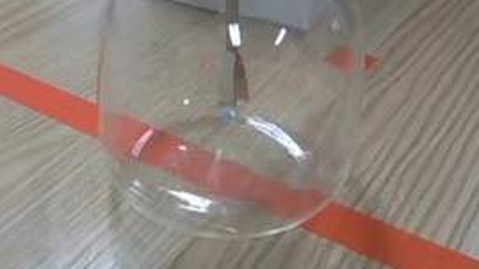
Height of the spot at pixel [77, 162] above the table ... 0 millimetres.
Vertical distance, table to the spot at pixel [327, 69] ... 69 millimetres.
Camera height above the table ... 174 millimetres.
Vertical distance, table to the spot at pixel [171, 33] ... 80 millimetres.
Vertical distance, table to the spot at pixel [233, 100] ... 64 millimetres.
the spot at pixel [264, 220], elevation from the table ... 18 millimetres.
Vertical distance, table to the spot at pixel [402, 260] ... 0 millimetres.
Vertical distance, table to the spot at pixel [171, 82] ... 67 millimetres.
